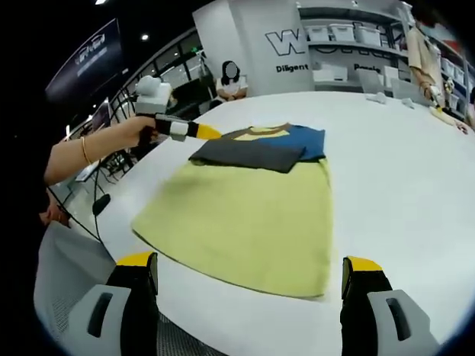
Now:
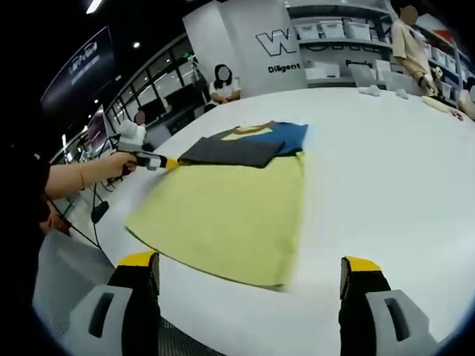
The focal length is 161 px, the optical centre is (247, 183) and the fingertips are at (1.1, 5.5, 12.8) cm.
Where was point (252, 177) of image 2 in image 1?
[274, 182]
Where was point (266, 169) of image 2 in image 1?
[289, 175]
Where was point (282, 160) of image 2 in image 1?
[305, 166]
